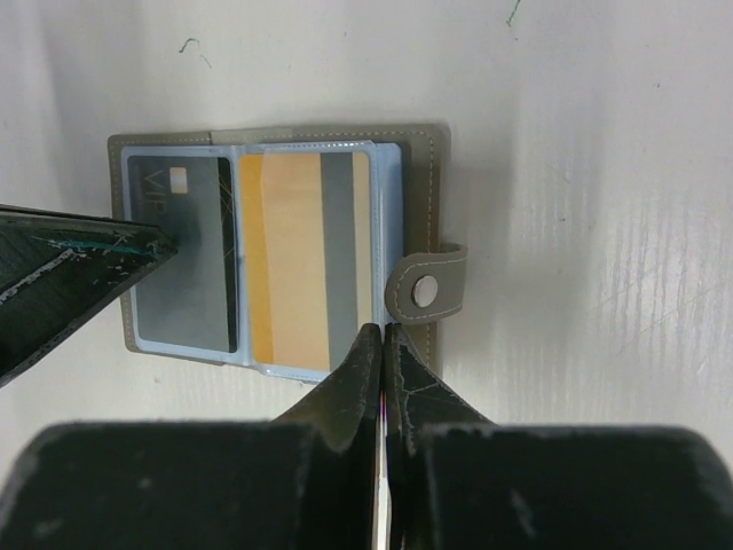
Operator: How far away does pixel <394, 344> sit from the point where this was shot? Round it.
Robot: 12 cm
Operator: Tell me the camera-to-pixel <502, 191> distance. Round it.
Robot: 17 cm
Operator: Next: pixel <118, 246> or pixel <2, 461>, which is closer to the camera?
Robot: Pixel <118, 246>
